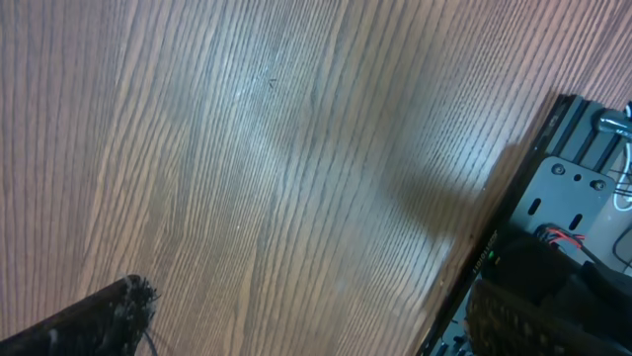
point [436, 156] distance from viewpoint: 29.2 cm
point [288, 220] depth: 31.1 cm
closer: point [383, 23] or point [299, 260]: point [383, 23]
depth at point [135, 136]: 29.2 cm
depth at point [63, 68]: 27.7 cm
